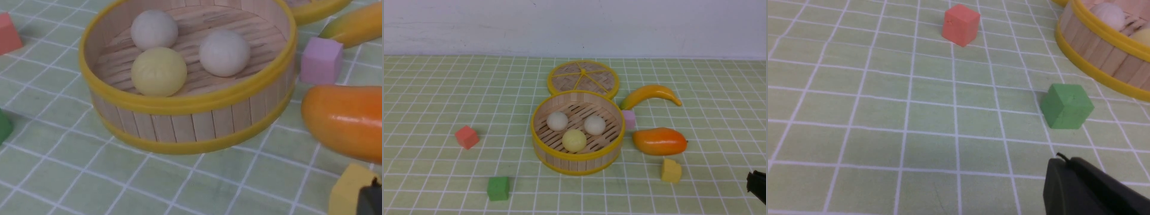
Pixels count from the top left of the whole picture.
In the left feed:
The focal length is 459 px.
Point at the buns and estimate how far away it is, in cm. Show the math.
Location: (154, 29)
Opposite edges: (130, 32), (177, 26)
Span in pixels = sqrt((177 - 130)^2 + (32 - 26)^2) = 47 px
Physical span ≈ 5.1 cm
Distance from the camera = focal length * physical span / span in pixels = 459 * 5.1 / 47 = 49.8 cm
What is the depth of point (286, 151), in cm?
41.9
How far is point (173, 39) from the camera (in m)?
0.505
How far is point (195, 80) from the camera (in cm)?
46.2
